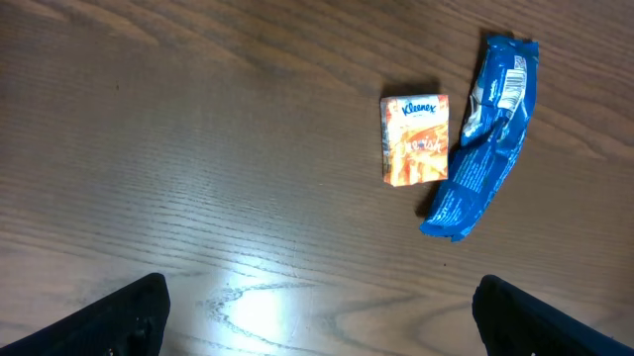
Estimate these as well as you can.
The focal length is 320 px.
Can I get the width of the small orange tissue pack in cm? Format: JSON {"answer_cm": 5.5}
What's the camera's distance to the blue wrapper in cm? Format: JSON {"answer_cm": 27.2}
